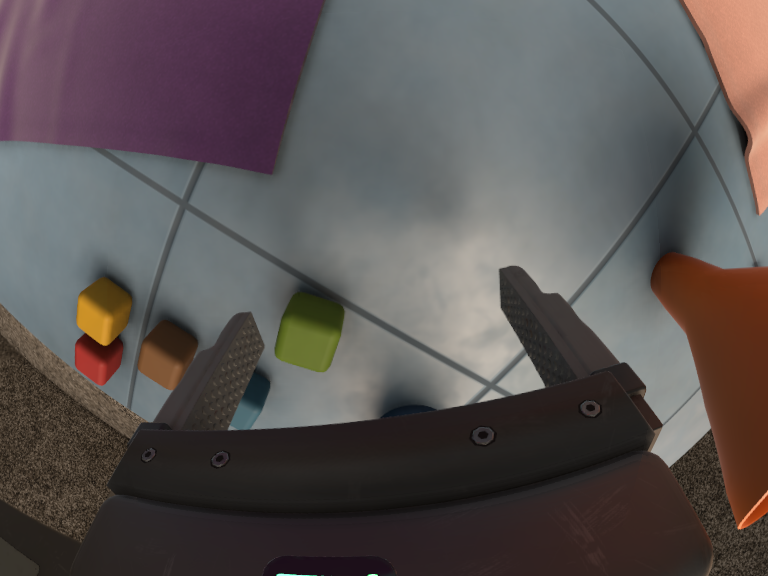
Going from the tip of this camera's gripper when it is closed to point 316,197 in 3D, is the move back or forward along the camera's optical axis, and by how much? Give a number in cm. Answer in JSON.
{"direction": "forward", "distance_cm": 3.2}

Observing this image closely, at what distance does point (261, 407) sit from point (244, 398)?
0.013 metres

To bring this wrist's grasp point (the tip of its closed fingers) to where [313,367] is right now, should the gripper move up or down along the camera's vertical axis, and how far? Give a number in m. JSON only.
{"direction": "down", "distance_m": 0.035}

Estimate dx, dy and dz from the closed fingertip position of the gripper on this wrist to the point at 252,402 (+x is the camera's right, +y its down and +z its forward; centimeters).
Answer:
(-8.2, 6.5, 5.9)

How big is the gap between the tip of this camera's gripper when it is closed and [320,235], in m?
0.066

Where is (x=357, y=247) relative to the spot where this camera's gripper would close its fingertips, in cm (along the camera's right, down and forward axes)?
(-1.1, -3.2, 4.5)

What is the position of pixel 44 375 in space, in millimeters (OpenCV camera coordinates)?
(-1825, 470, 1224)

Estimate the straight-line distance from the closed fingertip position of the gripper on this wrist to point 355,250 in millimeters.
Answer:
57

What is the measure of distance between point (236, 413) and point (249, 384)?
22mm

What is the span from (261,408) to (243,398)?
0.014m

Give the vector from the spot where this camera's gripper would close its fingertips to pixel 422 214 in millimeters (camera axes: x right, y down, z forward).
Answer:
(25, -50, 37)

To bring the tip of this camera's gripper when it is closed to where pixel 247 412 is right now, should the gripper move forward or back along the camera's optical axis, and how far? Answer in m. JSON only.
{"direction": "forward", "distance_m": 0.058}

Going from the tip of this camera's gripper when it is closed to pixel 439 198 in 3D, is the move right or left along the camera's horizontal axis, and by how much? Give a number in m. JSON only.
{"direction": "right", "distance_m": 0.034}

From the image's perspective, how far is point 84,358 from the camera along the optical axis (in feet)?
0.642

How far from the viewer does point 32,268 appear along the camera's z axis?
199mm

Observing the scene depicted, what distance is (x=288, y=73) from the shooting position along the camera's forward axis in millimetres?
151

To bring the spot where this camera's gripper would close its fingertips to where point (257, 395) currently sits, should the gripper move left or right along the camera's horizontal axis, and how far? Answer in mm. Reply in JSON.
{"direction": "left", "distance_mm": 80}

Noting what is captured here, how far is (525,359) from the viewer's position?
0.234 metres

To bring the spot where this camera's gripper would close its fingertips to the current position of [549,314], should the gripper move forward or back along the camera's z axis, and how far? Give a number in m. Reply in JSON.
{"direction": "back", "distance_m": 0.048}

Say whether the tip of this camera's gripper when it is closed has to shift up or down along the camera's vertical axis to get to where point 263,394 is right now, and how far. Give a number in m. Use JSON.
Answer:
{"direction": "down", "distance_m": 0.063}
